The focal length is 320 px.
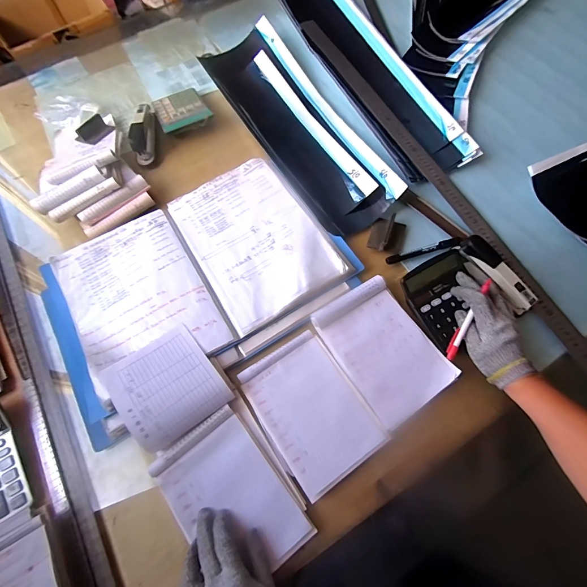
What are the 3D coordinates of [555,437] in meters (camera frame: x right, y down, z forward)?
(0.322, 0.177, 0.392)

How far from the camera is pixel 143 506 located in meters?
0.446

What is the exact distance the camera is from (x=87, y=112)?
713 millimetres

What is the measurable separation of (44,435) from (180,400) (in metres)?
0.224

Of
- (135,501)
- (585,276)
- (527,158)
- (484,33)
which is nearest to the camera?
(135,501)

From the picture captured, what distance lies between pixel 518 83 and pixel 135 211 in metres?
0.895

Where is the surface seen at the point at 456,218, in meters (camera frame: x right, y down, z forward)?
(0.303, -0.140, 0.596)

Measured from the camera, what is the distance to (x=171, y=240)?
574 mm

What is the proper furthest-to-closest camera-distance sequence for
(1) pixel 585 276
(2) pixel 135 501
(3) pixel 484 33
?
(3) pixel 484 33 → (1) pixel 585 276 → (2) pixel 135 501

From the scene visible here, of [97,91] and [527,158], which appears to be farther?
[97,91]

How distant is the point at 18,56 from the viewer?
122.0 cm

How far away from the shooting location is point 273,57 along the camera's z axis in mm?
742

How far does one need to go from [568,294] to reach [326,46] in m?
0.744

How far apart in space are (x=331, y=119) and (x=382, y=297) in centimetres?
42.0

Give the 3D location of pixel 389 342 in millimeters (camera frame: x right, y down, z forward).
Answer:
(151, 77, 502)

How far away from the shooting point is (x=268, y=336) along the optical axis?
52.2cm

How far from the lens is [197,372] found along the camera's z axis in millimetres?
469

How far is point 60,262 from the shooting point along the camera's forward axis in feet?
1.824

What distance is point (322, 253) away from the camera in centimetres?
54.9

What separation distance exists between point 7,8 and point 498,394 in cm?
224.3

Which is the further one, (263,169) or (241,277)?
(263,169)

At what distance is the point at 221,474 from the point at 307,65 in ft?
2.786

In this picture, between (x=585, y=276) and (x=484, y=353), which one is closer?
(x=484, y=353)
